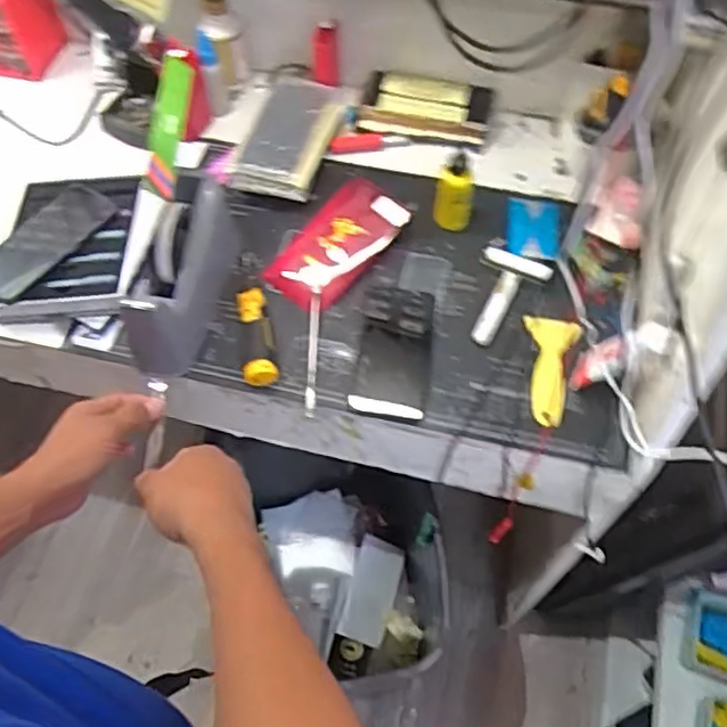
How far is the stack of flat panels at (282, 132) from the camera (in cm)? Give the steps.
Edge pixels: (313, 81), (260, 195)
Physical span ≈ 15.1 cm
Span in the image = √((313 - 260)² + (195 - 81)²) = 126 px
Focal length ≈ 720 px
Distance = focal length × physical span / span in the image = 720 × 15.1 / 126 = 86.3 cm
